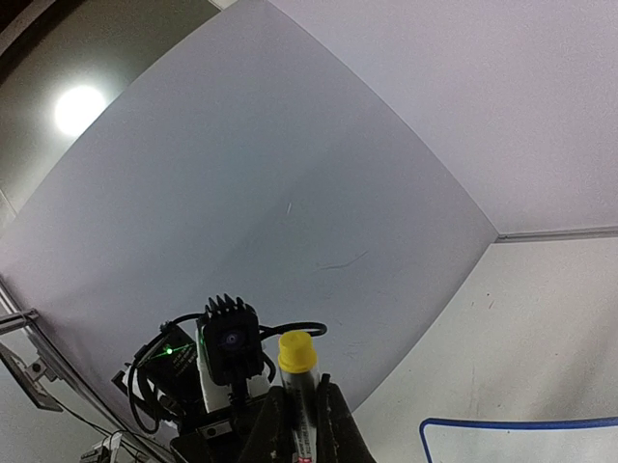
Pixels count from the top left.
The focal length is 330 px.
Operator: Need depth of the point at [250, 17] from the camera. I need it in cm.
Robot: 75.9 cm.
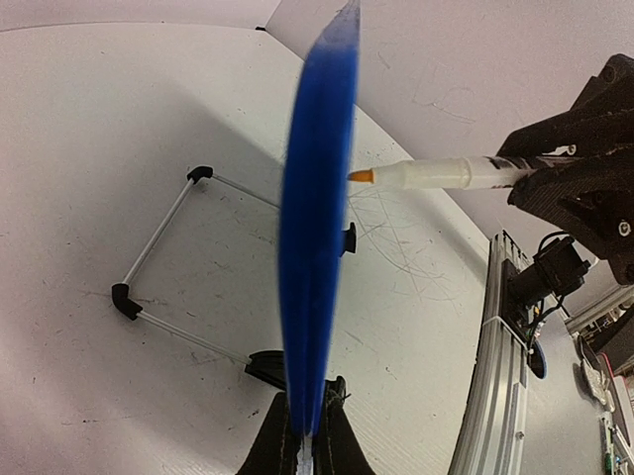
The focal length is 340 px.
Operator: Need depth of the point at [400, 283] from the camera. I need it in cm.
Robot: 38.1 cm.
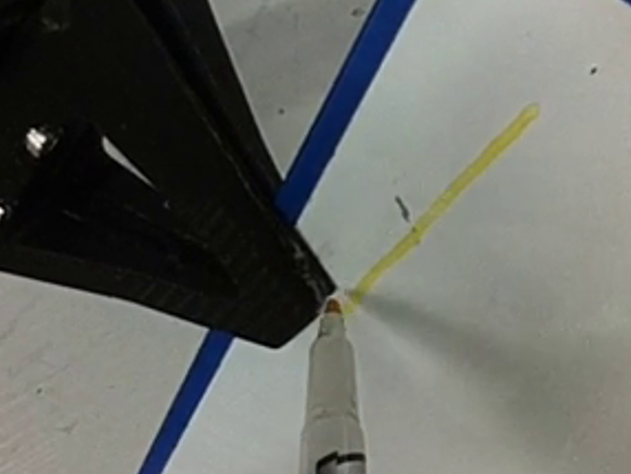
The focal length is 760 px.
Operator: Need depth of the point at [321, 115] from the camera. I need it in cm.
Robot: 12.8 cm.
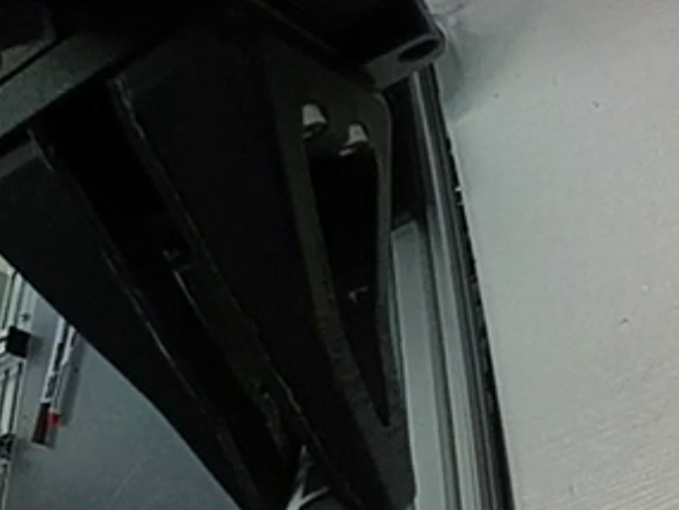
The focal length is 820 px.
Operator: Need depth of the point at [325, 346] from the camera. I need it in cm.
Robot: 11.3 cm.
